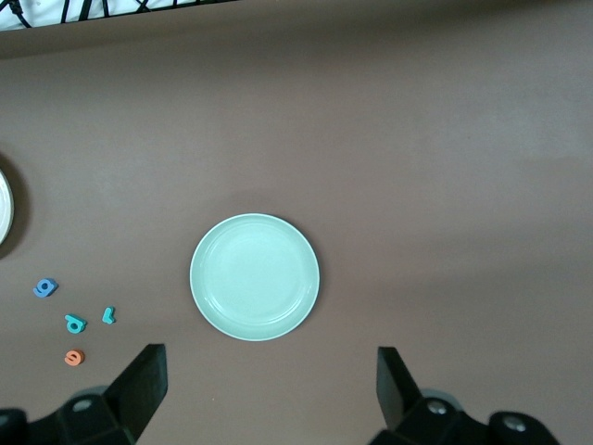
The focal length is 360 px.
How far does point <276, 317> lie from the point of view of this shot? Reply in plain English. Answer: Around 57.3cm.
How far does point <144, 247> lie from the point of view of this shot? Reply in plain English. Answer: Around 57.4cm.
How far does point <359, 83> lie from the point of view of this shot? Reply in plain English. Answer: Around 54.6cm.
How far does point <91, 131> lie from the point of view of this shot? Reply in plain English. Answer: Around 55.9cm.
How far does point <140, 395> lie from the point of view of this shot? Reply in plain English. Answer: Around 12.5cm.
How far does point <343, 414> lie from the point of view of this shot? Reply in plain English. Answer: Around 59.3cm.
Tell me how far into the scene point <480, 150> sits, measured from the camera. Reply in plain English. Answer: Estimated at 55.1cm.
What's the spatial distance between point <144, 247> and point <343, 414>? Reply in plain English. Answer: About 42.8cm apart.
